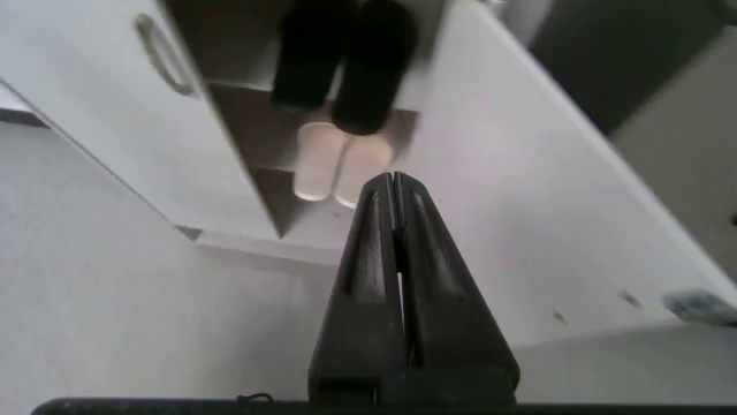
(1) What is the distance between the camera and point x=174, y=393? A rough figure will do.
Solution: 862 millimetres.
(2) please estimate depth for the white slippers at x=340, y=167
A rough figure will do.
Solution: 686 millimetres.
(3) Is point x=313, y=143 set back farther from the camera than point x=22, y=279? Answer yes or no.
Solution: No.
